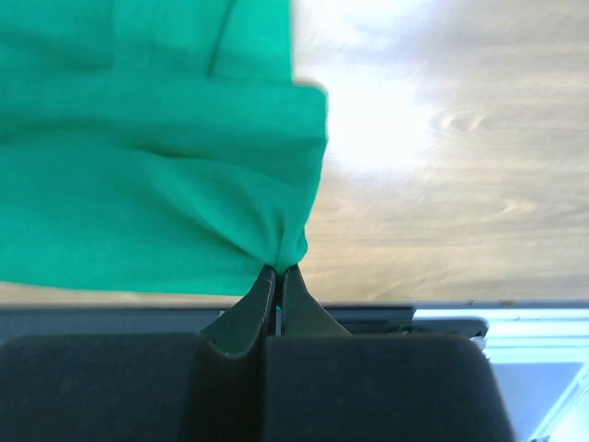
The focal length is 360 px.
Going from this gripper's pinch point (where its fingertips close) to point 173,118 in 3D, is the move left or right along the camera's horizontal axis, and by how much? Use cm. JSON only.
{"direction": "left", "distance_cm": 8.1}

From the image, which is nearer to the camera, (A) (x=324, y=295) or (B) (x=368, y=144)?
(B) (x=368, y=144)

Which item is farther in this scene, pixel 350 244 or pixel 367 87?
pixel 350 244

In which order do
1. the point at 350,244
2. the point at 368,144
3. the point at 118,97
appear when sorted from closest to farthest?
the point at 118,97 → the point at 368,144 → the point at 350,244

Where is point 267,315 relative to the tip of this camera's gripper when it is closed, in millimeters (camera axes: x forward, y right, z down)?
(-56, -2, 4)

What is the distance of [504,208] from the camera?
328 mm

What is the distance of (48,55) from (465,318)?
1.454ft

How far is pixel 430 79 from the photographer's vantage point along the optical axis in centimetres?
26.2

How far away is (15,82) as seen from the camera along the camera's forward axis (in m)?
0.238

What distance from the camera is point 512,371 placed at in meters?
0.463

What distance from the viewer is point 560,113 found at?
28.4 centimetres

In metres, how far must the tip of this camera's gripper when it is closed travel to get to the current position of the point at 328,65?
0.168

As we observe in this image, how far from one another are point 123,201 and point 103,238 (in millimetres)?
40

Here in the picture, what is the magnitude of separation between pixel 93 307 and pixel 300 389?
38.6 cm

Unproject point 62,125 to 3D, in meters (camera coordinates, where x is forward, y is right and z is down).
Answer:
(0.251, -0.165, -0.068)

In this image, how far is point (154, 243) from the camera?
289mm

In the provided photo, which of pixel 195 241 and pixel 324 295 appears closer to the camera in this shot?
pixel 195 241

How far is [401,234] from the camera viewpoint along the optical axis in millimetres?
334

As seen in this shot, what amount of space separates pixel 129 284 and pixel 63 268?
5.5 centimetres

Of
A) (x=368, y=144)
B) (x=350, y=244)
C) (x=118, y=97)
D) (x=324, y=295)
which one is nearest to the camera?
(x=118, y=97)

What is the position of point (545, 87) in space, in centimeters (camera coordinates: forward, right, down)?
(27.2, 18.9, -10.3)

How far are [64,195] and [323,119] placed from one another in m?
0.203

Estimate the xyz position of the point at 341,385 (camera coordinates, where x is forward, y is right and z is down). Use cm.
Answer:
(3.1, 0.4, 1.4)

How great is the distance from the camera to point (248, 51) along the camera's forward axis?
0.783 ft

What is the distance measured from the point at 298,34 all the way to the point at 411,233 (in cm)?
19.6

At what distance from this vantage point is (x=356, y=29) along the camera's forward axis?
0.241m

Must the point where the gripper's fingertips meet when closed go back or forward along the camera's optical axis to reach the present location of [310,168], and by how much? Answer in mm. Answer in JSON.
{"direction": "forward", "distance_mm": 133}
